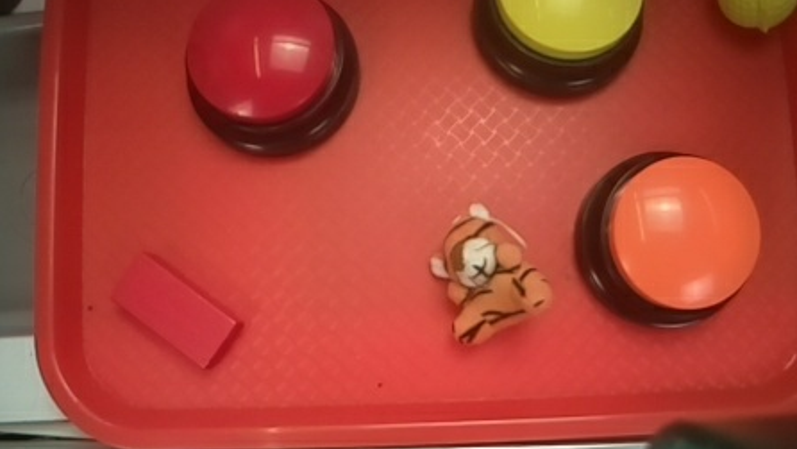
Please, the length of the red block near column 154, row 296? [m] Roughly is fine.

0.06m

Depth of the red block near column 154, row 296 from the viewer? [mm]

277mm

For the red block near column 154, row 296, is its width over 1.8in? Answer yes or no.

no

